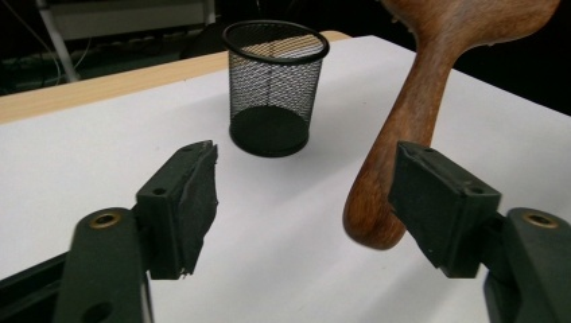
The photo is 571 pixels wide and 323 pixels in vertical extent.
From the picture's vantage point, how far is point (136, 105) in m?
0.32

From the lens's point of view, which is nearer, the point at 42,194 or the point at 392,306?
the point at 392,306

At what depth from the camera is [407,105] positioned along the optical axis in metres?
0.14

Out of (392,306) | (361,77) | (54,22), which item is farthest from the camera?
(54,22)

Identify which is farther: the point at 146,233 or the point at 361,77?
the point at 361,77

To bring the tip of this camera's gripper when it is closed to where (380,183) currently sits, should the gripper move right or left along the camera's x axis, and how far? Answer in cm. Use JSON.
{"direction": "right", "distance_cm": 3.3}

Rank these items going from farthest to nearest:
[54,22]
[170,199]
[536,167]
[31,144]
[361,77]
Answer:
[54,22] → [361,77] → [536,167] → [31,144] → [170,199]

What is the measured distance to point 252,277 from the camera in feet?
0.63

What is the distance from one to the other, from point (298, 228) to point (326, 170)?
2.84 inches

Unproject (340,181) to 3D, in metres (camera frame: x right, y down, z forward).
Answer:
(0.050, 0.017, 0.267)

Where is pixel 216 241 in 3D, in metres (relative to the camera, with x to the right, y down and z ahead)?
(-0.050, 0.057, 0.210)

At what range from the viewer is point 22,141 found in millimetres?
265

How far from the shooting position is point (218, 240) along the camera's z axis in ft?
0.69

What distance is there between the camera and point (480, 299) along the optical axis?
19.7 centimetres

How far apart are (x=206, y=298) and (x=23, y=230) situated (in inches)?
5.47

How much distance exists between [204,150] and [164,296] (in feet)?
0.43

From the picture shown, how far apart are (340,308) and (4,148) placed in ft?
1.02

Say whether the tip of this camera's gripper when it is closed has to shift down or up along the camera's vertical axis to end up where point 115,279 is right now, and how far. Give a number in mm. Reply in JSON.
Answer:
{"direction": "down", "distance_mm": 19}

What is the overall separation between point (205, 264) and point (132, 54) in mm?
1932

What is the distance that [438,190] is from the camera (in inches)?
3.03

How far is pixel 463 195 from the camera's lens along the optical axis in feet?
0.23

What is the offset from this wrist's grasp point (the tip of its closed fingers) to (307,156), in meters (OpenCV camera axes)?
(0.012, -0.007, 0.176)

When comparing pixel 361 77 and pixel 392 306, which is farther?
pixel 361 77

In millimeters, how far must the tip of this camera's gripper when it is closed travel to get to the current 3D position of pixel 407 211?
37

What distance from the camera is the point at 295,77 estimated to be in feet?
0.75

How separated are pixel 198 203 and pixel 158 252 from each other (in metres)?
0.02

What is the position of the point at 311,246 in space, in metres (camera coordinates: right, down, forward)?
(0.019, 0.062, 0.214)
